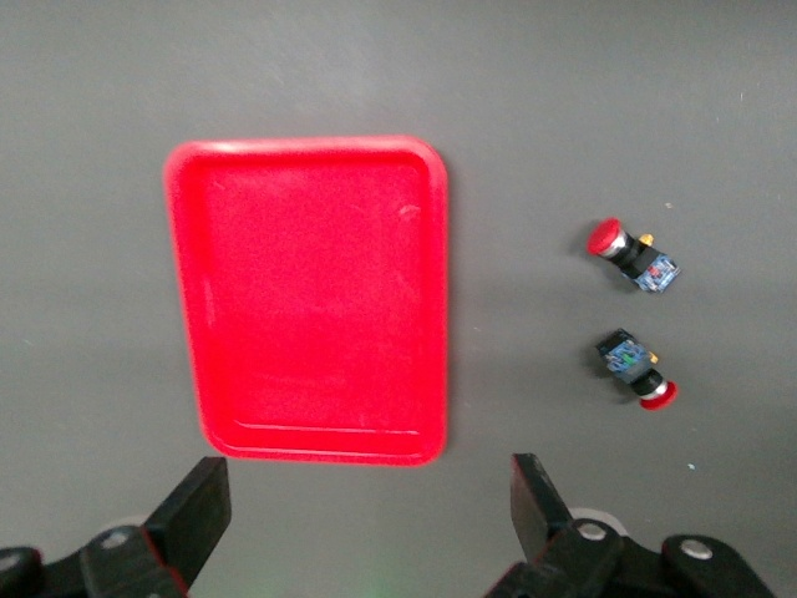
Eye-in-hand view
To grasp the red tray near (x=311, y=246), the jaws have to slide left.
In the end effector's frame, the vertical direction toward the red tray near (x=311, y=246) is up.
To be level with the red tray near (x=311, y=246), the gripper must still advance 33.0 cm.
